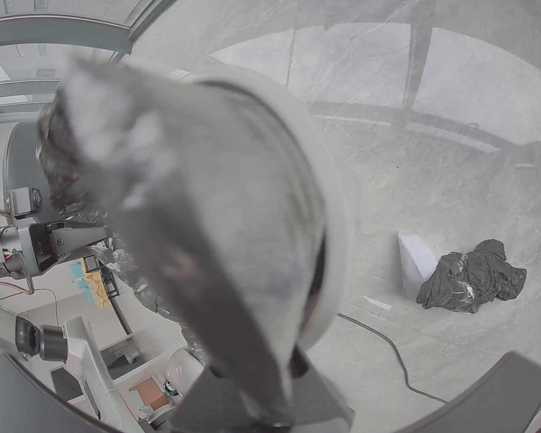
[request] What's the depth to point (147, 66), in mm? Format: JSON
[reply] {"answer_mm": 571}
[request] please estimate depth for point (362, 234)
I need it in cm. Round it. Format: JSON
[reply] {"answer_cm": 28}
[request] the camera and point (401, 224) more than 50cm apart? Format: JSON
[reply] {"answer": false}
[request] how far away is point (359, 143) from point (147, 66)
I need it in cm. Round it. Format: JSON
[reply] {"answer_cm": 96}
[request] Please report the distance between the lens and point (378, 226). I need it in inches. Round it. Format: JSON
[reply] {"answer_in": 11}
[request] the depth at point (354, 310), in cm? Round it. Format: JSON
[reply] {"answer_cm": 31}
